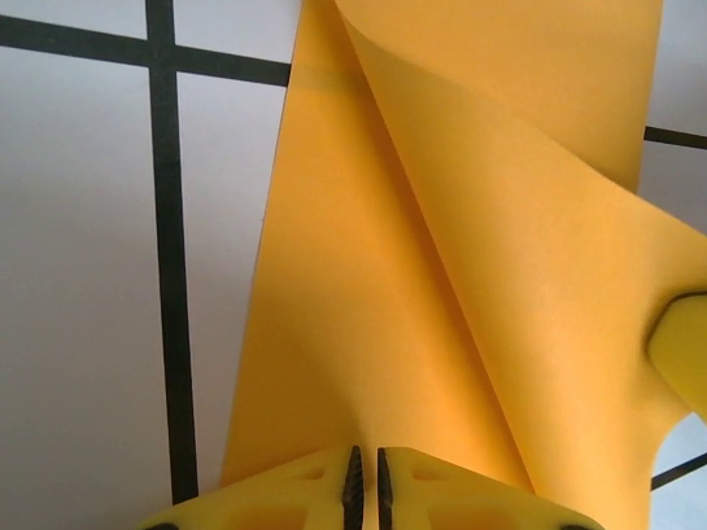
Prompt: Is the camera closer to the spot at pixel (313,149) than to the spot at pixel (603,172)?
Response: yes

Prompt: how far apart the spot at pixel (509,454) and the spot at pixel (641,401)
[cm] Just the number.
Response: 3.0

Prompt: Depth order question: does the spot at pixel (620,100) come after the spot at pixel (509,454) going away from the camera?
Response: yes

Prompt: Report the depth value at the spot at pixel (405,376). [cm] Just the number.
Response: 9.9

Prompt: Depth estimate for the spot at pixel (354,276), please. [cm] Just the number.
Response: 9.4

Prompt: Let me know the depth of the spot at pixel (641,401). [cm] Just the number.
Response: 10.3

